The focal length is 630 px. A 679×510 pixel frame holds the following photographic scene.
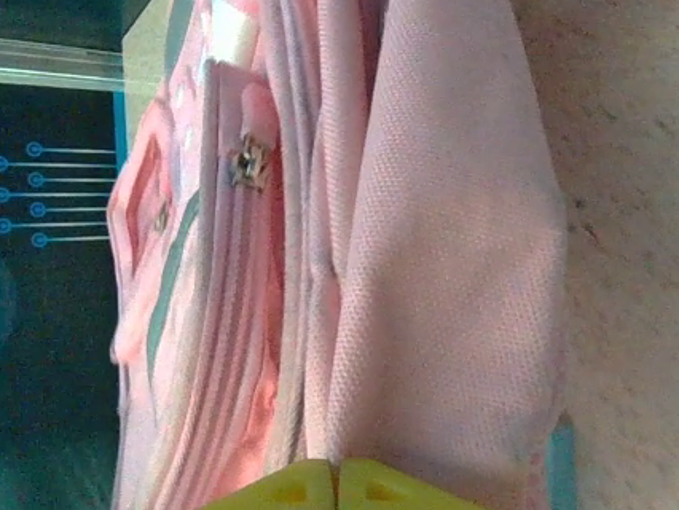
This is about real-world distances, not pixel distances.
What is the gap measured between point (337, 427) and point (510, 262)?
40 millimetres

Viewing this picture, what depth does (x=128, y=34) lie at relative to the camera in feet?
2.291

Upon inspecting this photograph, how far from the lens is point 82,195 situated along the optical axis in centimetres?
77.4

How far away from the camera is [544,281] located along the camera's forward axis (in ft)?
0.342

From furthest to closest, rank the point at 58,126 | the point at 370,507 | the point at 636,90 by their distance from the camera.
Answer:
the point at 58,126, the point at 636,90, the point at 370,507

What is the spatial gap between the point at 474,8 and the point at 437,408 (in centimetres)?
7.0

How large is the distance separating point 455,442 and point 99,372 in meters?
0.763

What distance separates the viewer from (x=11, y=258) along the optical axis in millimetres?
731

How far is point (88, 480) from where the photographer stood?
2.531ft

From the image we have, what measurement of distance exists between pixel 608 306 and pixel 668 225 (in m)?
0.033

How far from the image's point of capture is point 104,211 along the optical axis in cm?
79.1

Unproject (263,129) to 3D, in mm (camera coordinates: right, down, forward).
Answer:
(-19, -31, 157)

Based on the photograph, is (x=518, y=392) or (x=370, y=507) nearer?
(x=370, y=507)

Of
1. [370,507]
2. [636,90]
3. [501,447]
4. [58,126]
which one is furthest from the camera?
[58,126]

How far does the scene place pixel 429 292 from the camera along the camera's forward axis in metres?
0.103

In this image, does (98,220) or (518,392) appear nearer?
(518,392)

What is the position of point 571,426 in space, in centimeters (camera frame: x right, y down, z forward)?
(8.2, 6.0, 22.0)

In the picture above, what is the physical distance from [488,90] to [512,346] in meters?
0.044

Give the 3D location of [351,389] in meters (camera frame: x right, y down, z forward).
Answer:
(0.002, 0.021, 0.098)

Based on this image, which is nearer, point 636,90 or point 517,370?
point 517,370

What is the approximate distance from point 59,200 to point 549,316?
30.01 inches

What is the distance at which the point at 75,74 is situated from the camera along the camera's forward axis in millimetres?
747

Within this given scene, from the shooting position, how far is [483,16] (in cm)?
11.2
